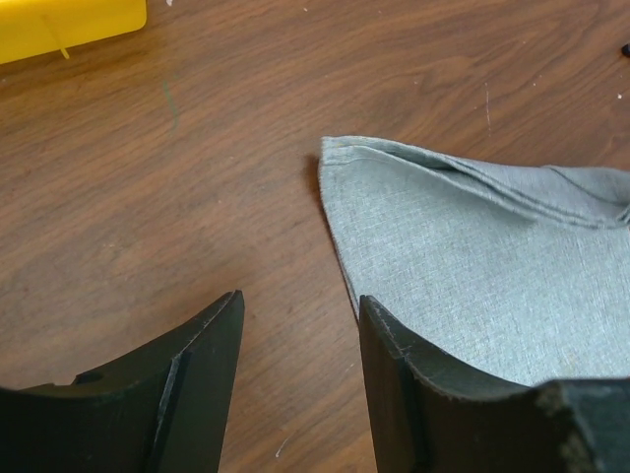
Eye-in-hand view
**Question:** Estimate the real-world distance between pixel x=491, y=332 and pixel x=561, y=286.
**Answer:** 0.077 m.

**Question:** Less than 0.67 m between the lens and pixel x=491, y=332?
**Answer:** Yes.

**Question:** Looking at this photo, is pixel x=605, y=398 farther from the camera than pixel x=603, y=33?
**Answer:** No.

